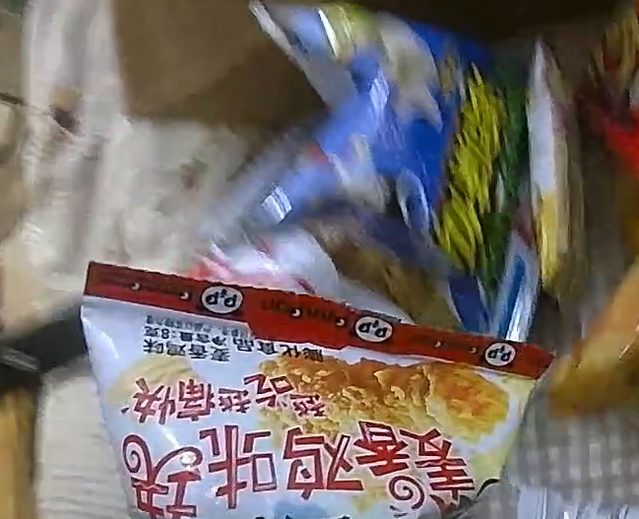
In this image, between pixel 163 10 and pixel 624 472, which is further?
pixel 163 10

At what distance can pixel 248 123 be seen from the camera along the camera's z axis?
0.271m

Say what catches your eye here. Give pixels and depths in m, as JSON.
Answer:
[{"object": "white chicken-snack bag", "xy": [311, 466], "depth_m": 0.106}]

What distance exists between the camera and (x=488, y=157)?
16.7 cm

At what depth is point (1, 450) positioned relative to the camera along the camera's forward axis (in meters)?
1.375

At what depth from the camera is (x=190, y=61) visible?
0.961 ft

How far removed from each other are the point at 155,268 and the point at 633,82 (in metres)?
0.277

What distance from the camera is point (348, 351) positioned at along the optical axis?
4.84 inches

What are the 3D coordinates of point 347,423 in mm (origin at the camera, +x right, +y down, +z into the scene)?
(5, 31, 112)

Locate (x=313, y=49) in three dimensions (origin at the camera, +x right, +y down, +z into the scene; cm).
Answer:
(-0.1, -6.3, 17.2)

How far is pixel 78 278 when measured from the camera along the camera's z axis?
44.7cm

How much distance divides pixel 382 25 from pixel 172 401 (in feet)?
0.399

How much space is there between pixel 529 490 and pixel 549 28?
165mm

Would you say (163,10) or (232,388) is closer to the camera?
(232,388)

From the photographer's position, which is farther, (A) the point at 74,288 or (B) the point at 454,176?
(A) the point at 74,288

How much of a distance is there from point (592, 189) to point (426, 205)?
6.6cm

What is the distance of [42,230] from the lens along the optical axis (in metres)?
0.471

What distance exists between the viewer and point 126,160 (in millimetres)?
413
